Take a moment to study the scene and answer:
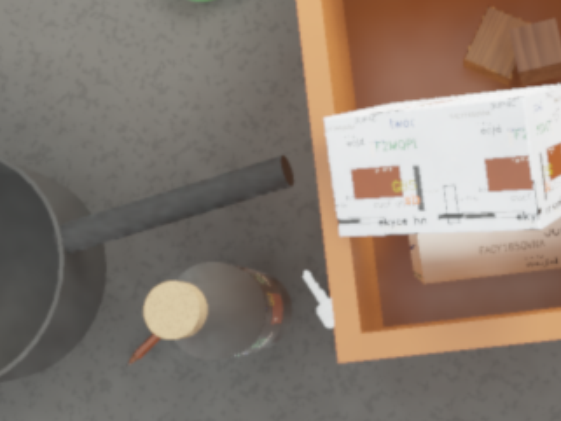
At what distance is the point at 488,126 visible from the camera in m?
0.457

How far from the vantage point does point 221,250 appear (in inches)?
29.47

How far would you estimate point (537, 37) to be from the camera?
0.664m

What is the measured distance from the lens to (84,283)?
713 millimetres

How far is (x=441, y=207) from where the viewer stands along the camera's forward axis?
47.8cm

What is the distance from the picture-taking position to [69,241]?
0.669 metres
